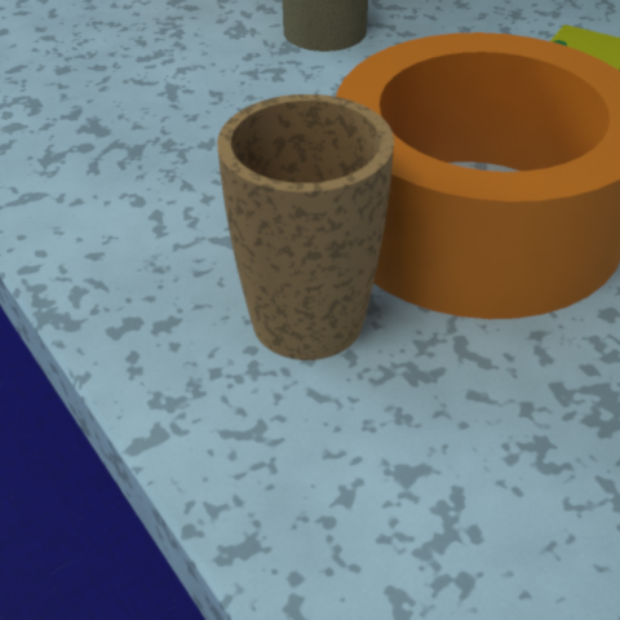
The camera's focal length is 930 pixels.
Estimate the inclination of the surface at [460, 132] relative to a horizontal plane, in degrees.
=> 90
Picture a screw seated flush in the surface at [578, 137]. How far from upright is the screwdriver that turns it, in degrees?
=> 90
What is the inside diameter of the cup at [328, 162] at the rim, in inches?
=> 1.6
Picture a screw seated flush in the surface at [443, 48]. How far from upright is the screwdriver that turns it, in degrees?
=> 1
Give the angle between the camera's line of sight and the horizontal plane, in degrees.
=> 43
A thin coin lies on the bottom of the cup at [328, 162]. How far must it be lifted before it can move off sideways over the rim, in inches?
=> 2.7
